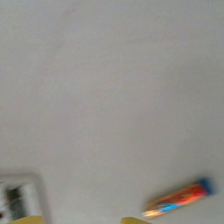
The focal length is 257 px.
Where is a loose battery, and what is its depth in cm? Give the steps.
Location: (178, 199)
Opposite edges: (144, 211), (212, 183)
Size in the image = sqrt((212 - 144)^2 + (211 - 183)^2) = 74 px
Real size ≈ 4.5 cm
Depth = focal length * real size / size in the image = 257 * 4.5 / 74 = 15.6 cm
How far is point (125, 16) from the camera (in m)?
0.149
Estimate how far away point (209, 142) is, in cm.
14.5
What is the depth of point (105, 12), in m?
0.152
